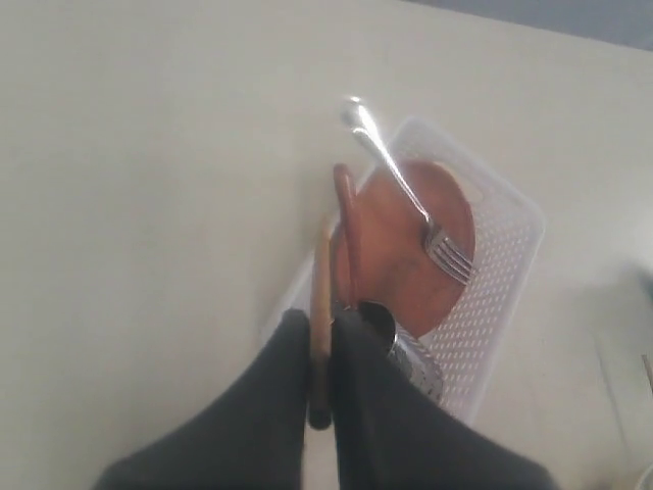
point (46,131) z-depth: 38 centimeters
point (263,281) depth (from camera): 40 centimeters
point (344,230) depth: 37 centimeters
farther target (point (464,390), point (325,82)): point (325,82)
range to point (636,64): 69 centimeters
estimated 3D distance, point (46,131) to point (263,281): 20 centimeters
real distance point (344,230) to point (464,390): 14 centimeters
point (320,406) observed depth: 11 centimeters
